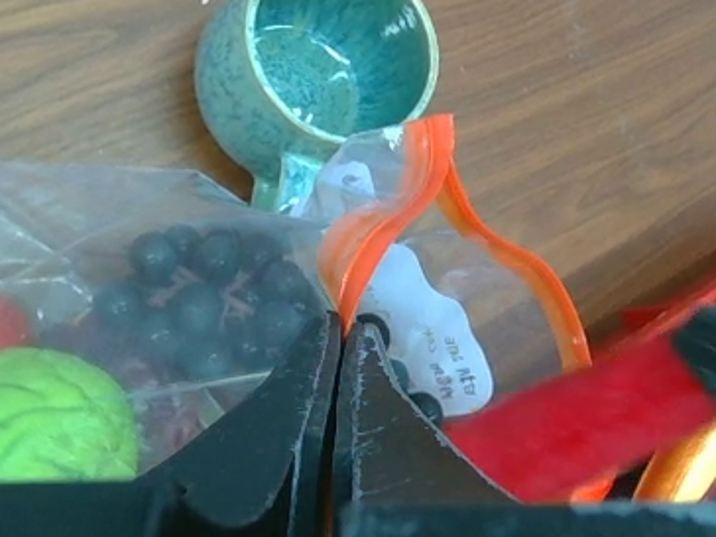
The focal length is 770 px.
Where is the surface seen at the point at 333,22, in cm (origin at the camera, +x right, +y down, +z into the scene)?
(-1.3, -13.0, 39.8)

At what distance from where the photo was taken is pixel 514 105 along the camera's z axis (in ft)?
1.538

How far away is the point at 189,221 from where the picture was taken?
357mm

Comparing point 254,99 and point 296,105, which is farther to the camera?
point 296,105

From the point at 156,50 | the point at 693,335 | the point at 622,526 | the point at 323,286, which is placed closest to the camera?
the point at 622,526

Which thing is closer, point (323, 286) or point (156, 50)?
point (323, 286)

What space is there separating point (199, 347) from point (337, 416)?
0.225 meters

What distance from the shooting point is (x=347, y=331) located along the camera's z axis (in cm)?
13.8

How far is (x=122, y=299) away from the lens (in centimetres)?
32.8

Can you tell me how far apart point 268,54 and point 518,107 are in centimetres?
16.5

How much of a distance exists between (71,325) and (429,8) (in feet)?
0.895

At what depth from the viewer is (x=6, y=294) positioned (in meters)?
0.323

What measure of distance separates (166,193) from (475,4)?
230 mm

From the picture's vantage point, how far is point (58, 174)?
0.354m

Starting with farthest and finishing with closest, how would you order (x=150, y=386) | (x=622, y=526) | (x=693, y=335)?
1. (x=150, y=386)
2. (x=693, y=335)
3. (x=622, y=526)

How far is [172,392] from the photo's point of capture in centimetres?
31.2

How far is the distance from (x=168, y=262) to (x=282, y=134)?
2.92 inches

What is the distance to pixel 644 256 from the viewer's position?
0.501 m

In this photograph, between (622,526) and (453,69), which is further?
(453,69)

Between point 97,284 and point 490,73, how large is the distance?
0.265m

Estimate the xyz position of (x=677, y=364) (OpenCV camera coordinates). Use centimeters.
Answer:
(8.1, 2.4, 19.2)

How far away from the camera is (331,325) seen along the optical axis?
137mm

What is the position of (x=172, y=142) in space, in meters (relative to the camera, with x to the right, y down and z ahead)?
(-0.092, -0.063, 0.379)
